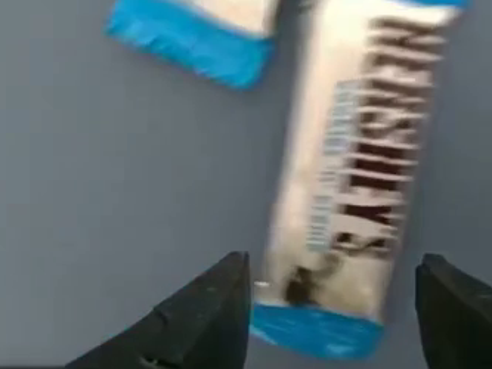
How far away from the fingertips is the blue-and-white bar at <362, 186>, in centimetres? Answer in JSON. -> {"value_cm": 2.0}
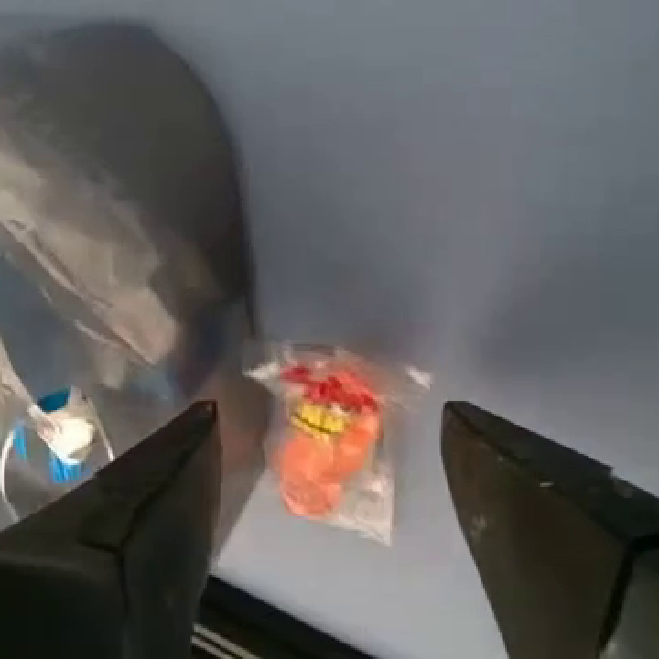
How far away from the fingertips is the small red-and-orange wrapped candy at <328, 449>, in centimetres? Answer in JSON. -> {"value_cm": 1.5}
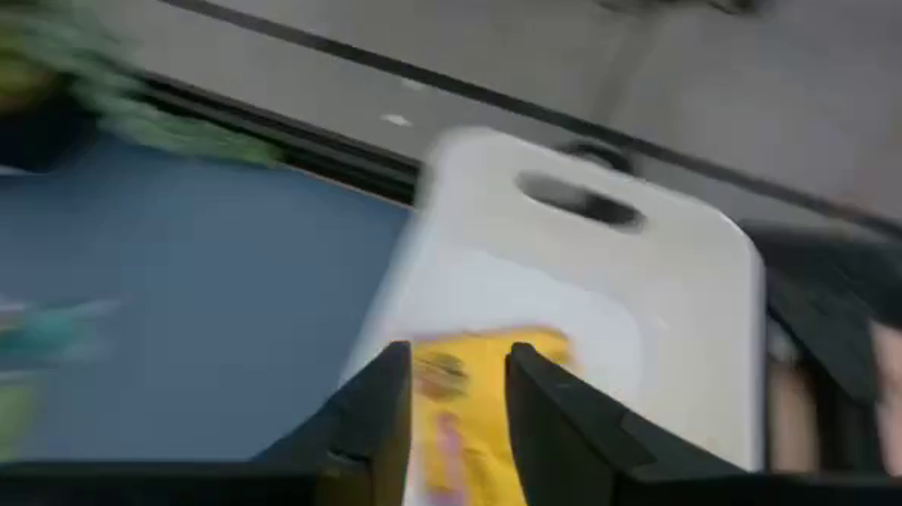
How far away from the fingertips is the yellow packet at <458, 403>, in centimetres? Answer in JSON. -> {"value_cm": 11.7}
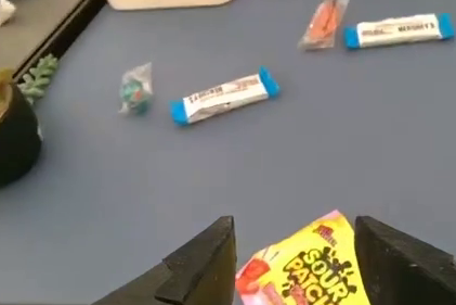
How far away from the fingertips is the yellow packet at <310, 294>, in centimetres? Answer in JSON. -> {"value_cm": 9.8}
